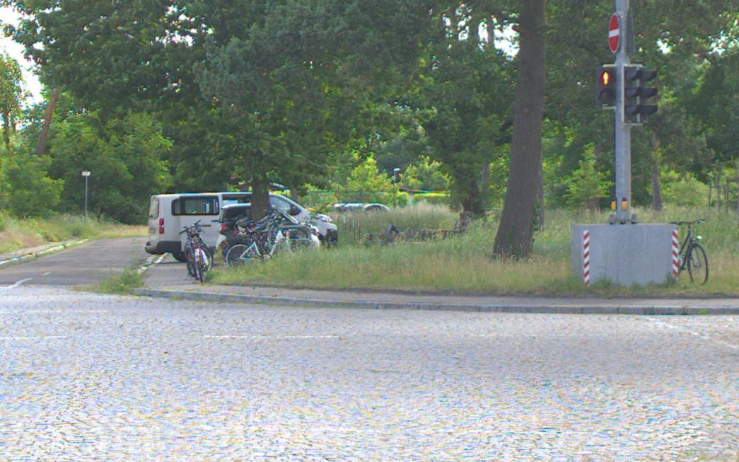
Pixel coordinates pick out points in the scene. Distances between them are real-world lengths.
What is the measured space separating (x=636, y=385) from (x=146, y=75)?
36.4m

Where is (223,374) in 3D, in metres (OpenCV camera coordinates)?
(-1.24, 1.21, 20.54)

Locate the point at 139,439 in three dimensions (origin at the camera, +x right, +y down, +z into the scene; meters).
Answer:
(-1.45, 1.30, 15.22)

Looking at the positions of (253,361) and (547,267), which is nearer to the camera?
(253,361)

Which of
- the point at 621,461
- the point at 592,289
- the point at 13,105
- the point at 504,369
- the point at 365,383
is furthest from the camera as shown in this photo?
the point at 13,105

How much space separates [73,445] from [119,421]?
4.66 feet

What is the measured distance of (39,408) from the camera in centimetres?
1752

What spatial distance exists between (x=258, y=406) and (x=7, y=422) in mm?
2098

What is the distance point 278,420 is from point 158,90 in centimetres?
4008

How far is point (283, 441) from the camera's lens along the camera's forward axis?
15.2 m

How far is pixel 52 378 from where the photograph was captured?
20393 mm

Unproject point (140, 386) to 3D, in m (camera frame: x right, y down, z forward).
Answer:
(-1.85, 1.25, 19.49)

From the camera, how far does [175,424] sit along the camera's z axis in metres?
16.3

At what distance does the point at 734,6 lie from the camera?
4494cm

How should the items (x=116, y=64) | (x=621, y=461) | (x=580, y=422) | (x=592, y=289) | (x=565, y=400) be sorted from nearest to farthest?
1. (x=621, y=461)
2. (x=580, y=422)
3. (x=565, y=400)
4. (x=592, y=289)
5. (x=116, y=64)

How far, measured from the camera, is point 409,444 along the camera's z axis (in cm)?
1514

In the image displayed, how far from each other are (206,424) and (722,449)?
3.41 metres

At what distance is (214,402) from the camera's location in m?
17.9

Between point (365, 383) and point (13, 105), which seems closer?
point (365, 383)

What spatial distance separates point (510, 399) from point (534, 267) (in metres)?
23.9

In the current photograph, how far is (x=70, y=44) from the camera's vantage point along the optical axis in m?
56.3

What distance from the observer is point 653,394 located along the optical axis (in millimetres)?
19283

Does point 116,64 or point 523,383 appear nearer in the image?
point 523,383
